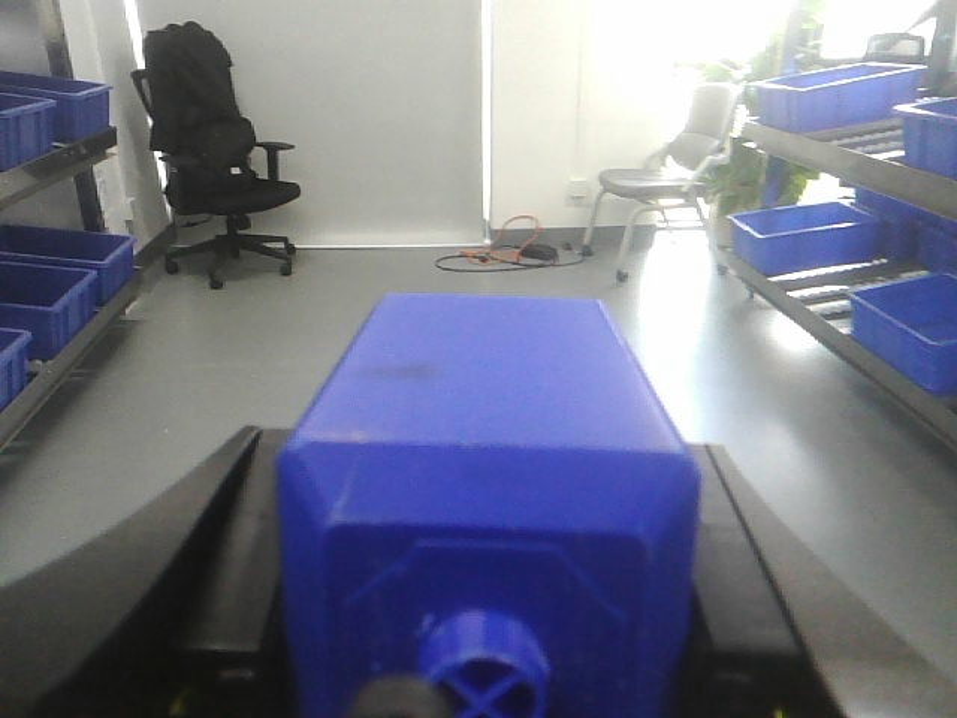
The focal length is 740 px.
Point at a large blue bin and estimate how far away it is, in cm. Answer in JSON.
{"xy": [489, 471], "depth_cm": 7.4}
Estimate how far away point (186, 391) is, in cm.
236.3
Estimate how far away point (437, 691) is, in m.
0.07
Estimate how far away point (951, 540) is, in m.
1.59
